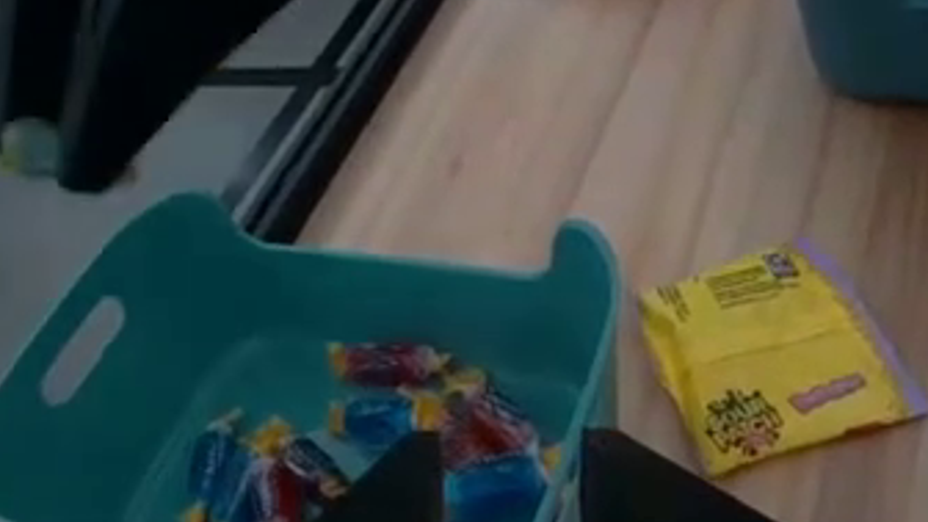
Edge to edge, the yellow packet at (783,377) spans 2.8 in.
